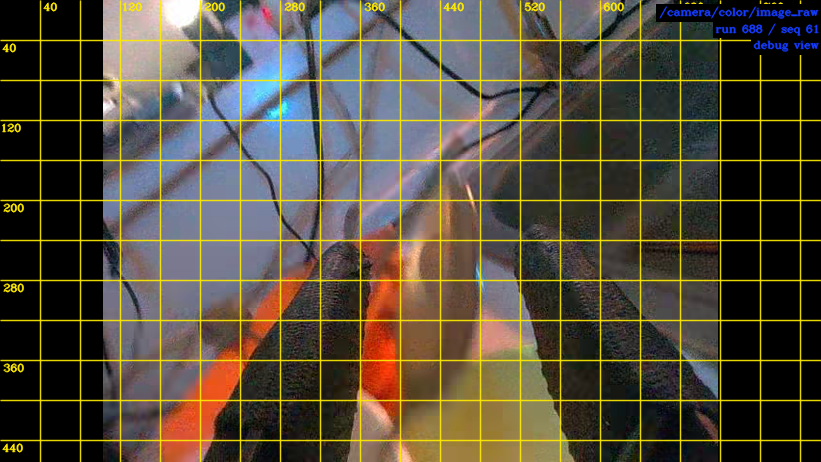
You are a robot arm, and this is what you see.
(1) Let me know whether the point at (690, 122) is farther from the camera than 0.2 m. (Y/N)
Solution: Y.
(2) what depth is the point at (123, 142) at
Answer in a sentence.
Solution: Looking through the camera, the point at (123, 142) is about 0.351 m away.
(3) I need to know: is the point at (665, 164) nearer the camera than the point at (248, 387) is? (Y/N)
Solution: N.
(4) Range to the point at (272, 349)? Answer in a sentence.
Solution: The image puts the point at (272, 349) at a depth of 0.066 m.
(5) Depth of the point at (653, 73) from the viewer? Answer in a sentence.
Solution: The camera sees the point at (653, 73) at a depth of 0.441 m.
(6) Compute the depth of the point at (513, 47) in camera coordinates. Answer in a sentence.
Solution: The distance between the lens and the point at (513, 47) is 0.482 m.
